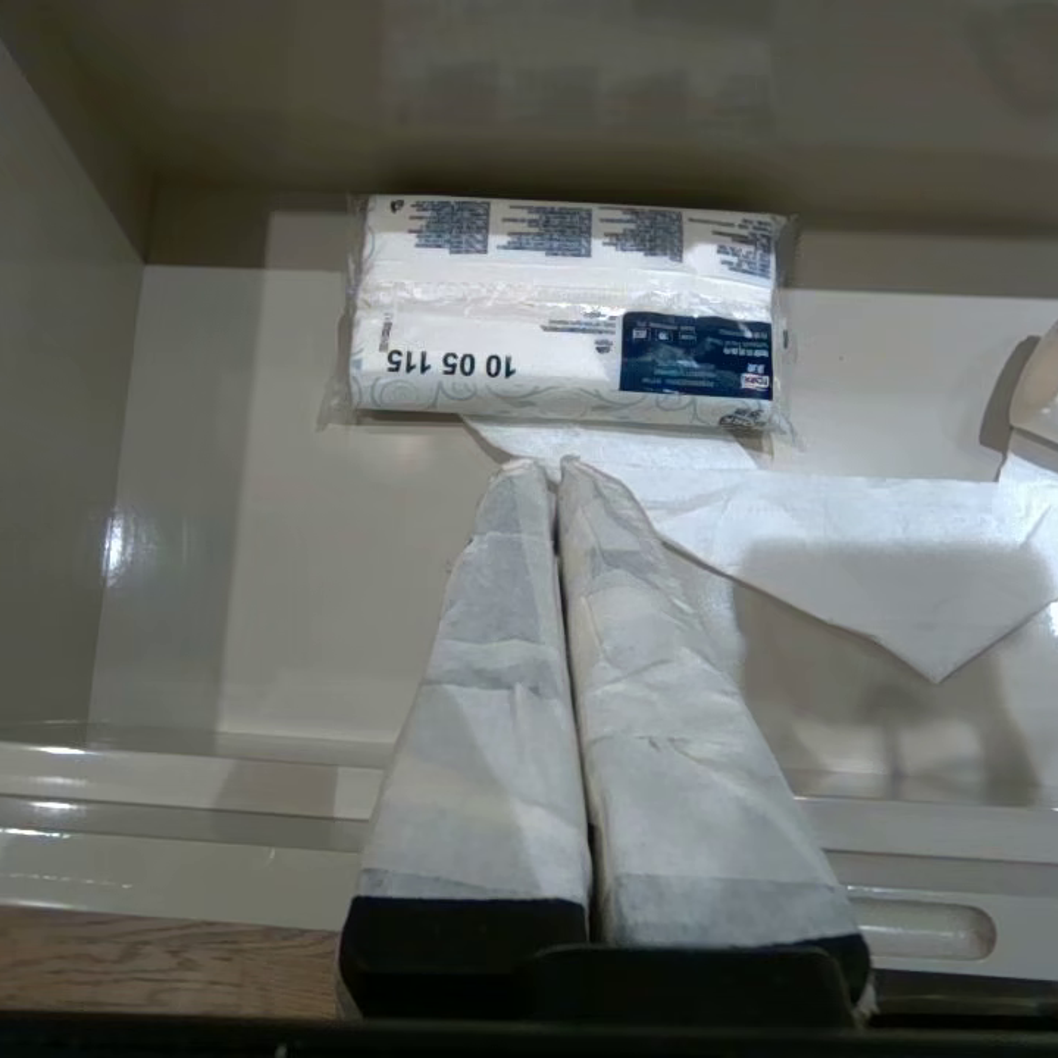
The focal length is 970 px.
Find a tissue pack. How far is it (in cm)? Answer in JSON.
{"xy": [567, 315], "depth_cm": 42.5}
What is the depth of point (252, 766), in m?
0.295
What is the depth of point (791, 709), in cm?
43.4
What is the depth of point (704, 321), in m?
0.425
